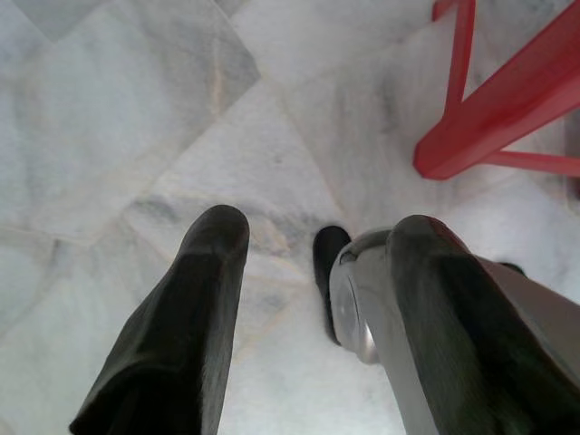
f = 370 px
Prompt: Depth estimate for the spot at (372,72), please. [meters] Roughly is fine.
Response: 0.65

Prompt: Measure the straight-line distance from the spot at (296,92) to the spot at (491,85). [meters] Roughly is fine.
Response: 0.33

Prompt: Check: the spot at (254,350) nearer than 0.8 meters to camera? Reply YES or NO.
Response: YES

